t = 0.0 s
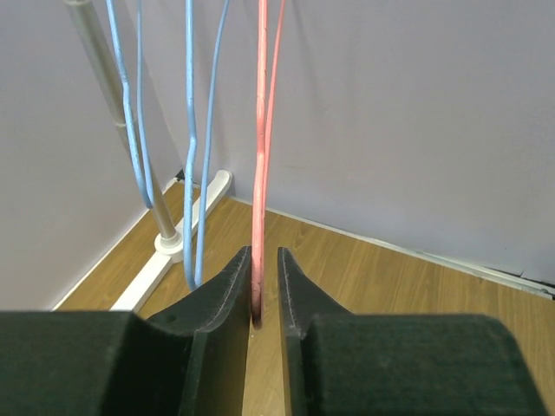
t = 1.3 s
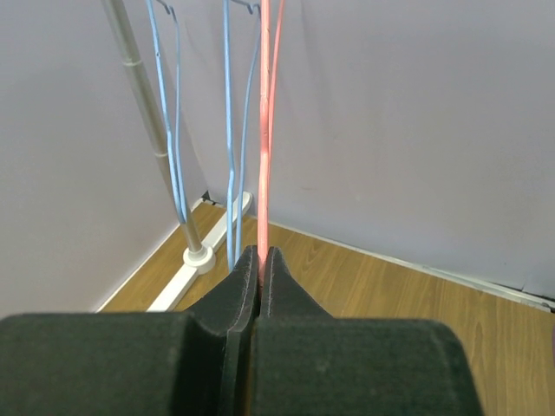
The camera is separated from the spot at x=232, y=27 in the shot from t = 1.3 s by 50cm.
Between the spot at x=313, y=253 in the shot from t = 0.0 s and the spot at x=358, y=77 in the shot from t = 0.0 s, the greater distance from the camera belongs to the spot at x=313, y=253 in the shot from t = 0.0 s.
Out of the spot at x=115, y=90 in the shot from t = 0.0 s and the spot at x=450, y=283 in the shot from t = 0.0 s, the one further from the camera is the spot at x=450, y=283 in the shot from t = 0.0 s.
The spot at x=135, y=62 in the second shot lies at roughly 38cm from the camera.
